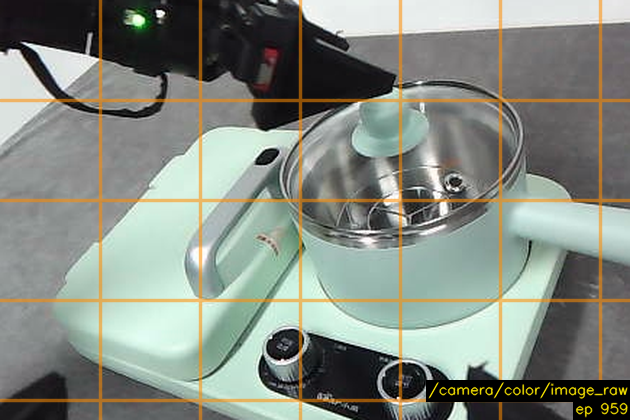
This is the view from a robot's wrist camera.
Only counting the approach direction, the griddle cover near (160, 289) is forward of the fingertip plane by 35 centimetres.
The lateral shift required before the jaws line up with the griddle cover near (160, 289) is 8 centimetres to the left.
